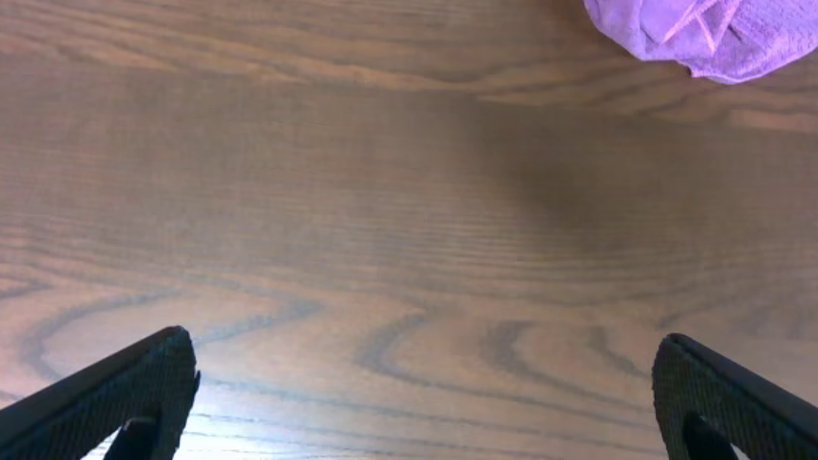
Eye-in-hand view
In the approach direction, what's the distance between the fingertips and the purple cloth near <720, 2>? 36.4 cm
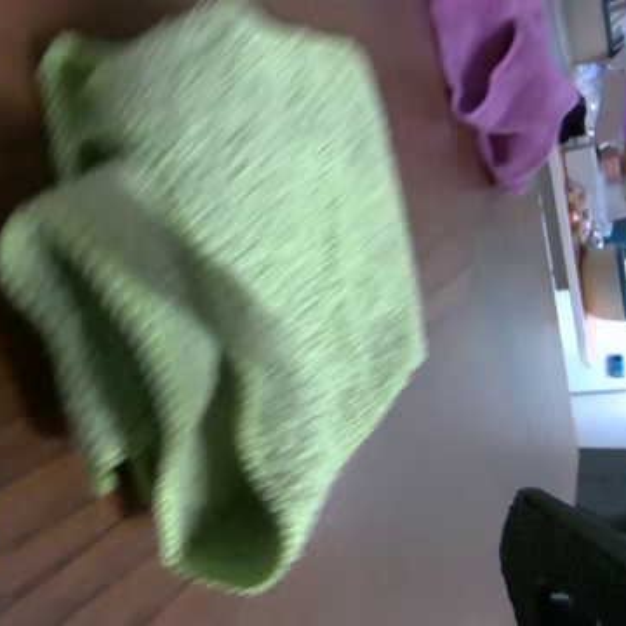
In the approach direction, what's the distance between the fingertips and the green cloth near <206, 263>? 3.0 cm
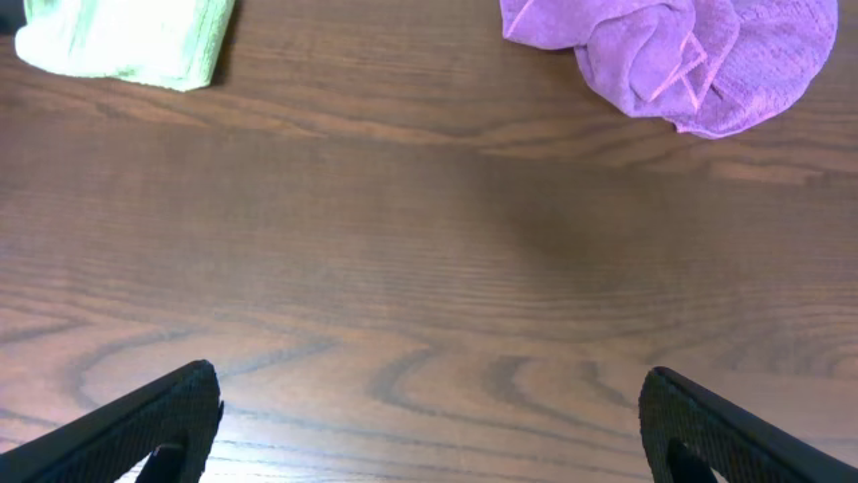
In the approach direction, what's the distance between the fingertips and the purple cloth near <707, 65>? 36.2 cm
